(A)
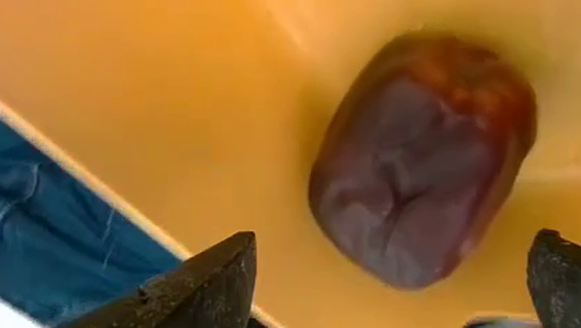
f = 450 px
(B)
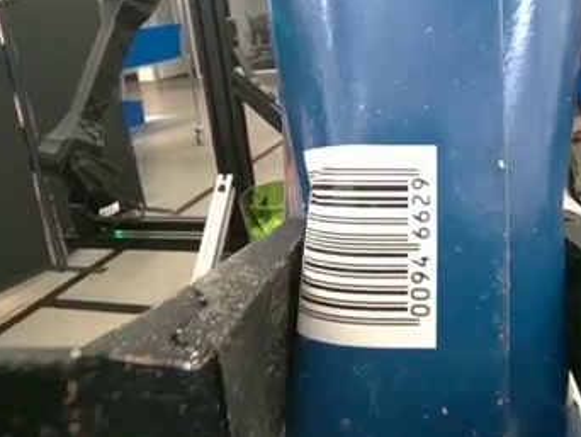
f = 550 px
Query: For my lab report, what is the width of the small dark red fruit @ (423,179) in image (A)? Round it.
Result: 2 inches
